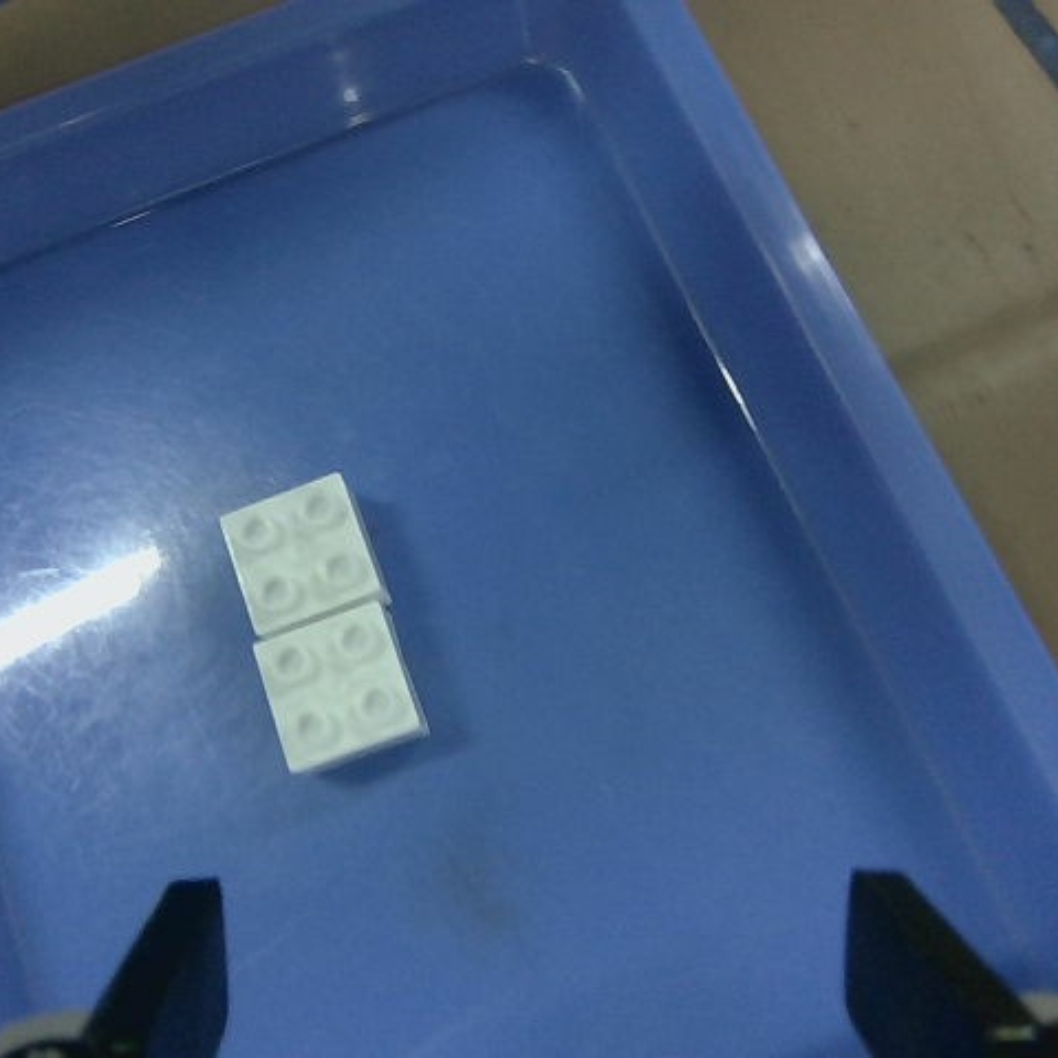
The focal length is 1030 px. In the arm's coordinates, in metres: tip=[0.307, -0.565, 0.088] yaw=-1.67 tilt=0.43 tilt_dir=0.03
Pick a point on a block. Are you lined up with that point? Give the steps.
Block: at (333, 673)
Spot straight below the gripper: (530, 885)
Offset right in the picture ≈ -0.043 m
Offset up in the picture ≈ 0.048 m
Picture right, in the arm's axes = (cos(yaw), sin(yaw)) = (cos(-1.67), sin(-1.67)) = (-0.099, -0.995)
Picture up, in the arm's axes = (-sin(yaw), cos(yaw)) = (0.995, -0.099)
Move = offset right × picture right + offset up × picture up = -0.043 × (-0.099, -0.995) + 0.048 × (0.995, -0.099) = (0.052, 0.038) m
Goal = tip + move = (0.307, -0.565) + (0.052, 0.038) = (0.359, -0.527) m
Length of the move = √(0.052² + 0.038²) = 0.064 m
Lined up (within 0.02 m)? 0.064 ≥ 0.02, so no
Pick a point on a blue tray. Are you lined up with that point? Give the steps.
Blue tray: at (472, 254)
Spot straight below the gripper: (530, 885)
Offset right in the picture ≈ -0.009 m
Offset up in the picture ≈ 0.168 m
Picture right, in the arm's axes = (cos(yaw), sin(yaw)) = (cos(-1.67), sin(-1.67)) = (-0.099, -0.995)
Picture up, in the arm's axes = (-sin(yaw), cos(yaw)) = (0.995, -0.099)
Move = offset right × picture right + offset up × picture up = -0.009 × (-0.099, -0.995) + 0.168 × (0.995, -0.099) = (0.168, -0.008) m
Goal = tip + move = (0.307, -0.565) + (0.168, -0.008) = (0.475, -0.573) m
Length of the move = √(0.168² + (-0.008)²) = 0.168 m
Lined up (within 0.02 m)? 0.168 ≥ 0.02, so no
